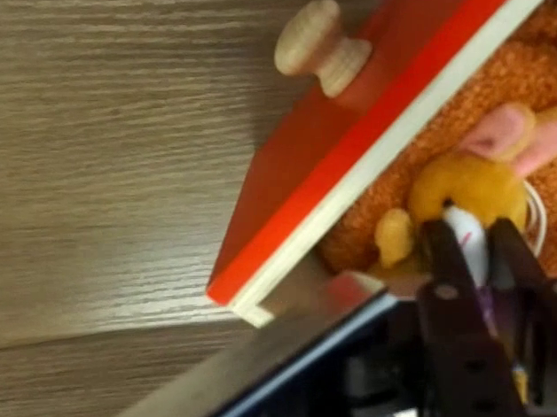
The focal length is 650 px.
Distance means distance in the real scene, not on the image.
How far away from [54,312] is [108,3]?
14.6 cm

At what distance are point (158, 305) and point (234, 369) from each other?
20.8 cm

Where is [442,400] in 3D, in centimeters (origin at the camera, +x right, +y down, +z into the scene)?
(2.3, 2.7, 8.8)

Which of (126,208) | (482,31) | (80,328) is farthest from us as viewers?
(80,328)

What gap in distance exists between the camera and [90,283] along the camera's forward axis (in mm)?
302

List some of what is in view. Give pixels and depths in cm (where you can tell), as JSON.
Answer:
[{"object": "toy", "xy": [478, 186], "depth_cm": 16.5}, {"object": "round wooden knob", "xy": [318, 43], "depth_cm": 19.0}, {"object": "pulled-out drawer", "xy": [305, 154]}]

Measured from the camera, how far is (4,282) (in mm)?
304

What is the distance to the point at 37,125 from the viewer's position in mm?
263

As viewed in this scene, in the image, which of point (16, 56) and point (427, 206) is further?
point (16, 56)

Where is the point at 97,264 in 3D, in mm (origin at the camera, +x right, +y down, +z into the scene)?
(-77, 24, 296)

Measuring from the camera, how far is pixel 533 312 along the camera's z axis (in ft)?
0.403

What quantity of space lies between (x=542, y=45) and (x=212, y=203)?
15.4cm

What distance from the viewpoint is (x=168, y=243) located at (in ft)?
0.945

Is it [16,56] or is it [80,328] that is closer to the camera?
[16,56]

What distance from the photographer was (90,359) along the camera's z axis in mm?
325

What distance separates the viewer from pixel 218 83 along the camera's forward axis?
0.817ft

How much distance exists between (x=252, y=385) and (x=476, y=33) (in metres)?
0.088

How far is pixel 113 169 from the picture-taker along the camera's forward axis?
27.1 centimetres
